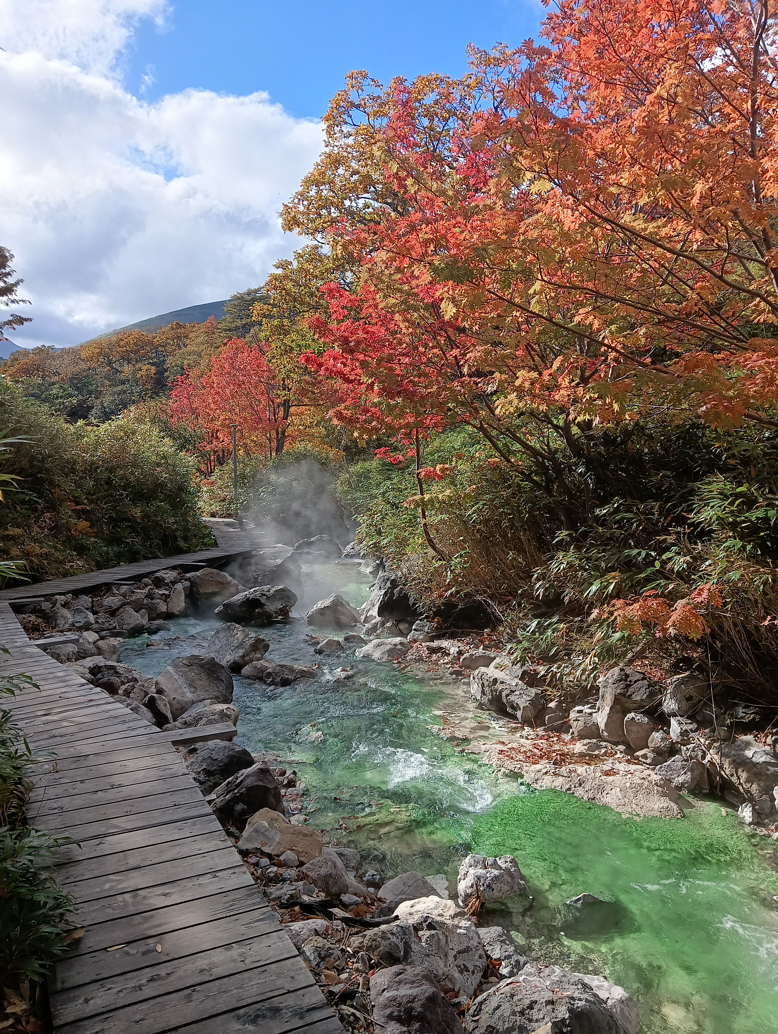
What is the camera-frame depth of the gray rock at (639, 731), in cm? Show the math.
Opposite edges: (636, 711), (636, 751)
Actual size parallel to the image plane ≈ 29.1 cm
Size in the image = 751 - 711 = 40 px
Focal length ≈ 610 px
Distance = focal length * actual size / size in the image = 610 * 29.1 / 40 = 443.8 cm
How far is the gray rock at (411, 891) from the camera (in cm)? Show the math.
Opposite edges: (375, 914), (436, 890)
Actual size parallel to the image plane ≈ 33.1 cm
Size in the image = sqrt((436 - 375)^2 + (914 - 890)^2) = 66 px
Distance = focal length * actual size / size in the image = 610 * 33.1 / 66 = 305.9 cm
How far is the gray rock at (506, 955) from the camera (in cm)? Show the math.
Opposite edges: (478, 928), (517, 974)
Actual size parallel to the image plane ≈ 26.6 cm
Size in the image = sqrt((517 - 478)^2 + (974 - 928)^2) = 60 px
Distance = focal length * actual size / size in the image = 610 * 26.6 / 60 = 270.4 cm
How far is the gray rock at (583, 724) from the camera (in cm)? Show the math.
Opposite edges: (585, 705), (585, 739)
Actual size parallel to the image plane ≈ 26.5 cm
Size in the image = 739 - 705 = 34 px
Distance = focal length * actual size / size in the image = 610 * 26.5 / 34 = 475.4 cm
